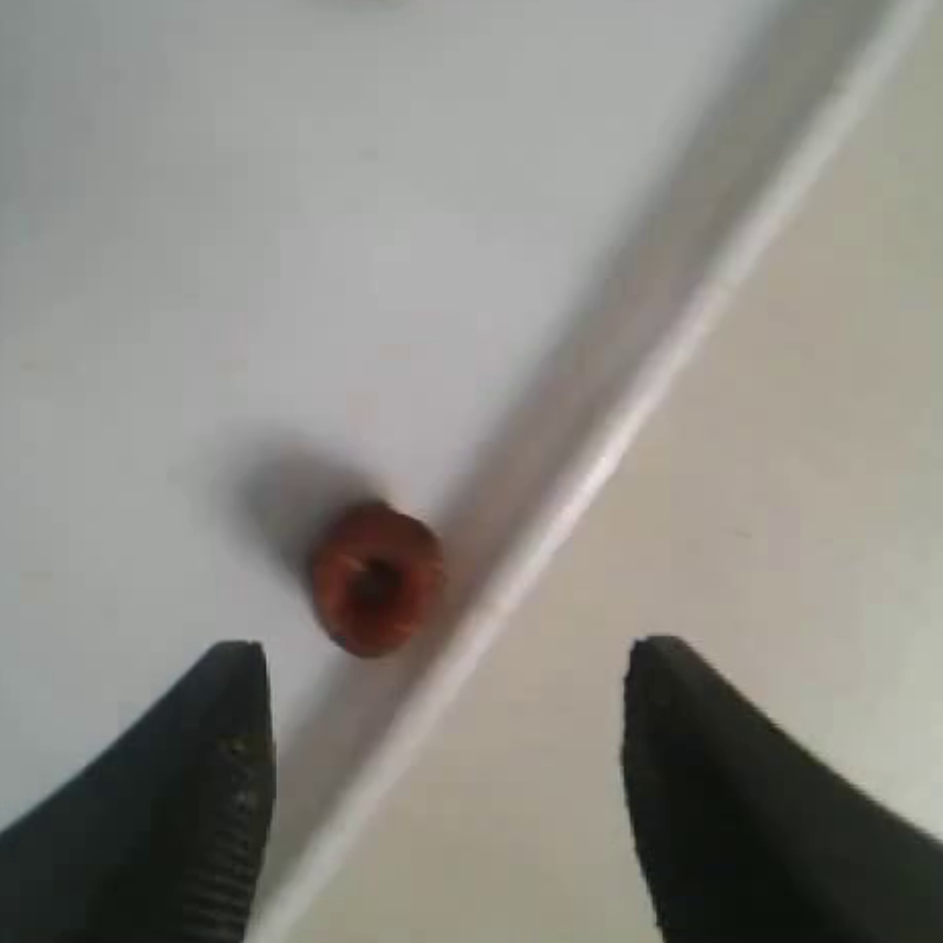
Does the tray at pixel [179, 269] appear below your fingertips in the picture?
no

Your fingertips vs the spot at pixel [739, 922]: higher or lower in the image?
higher

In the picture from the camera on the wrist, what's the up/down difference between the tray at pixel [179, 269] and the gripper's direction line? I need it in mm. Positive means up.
41

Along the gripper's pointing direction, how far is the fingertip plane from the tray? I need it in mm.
66

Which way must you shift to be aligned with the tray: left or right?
left

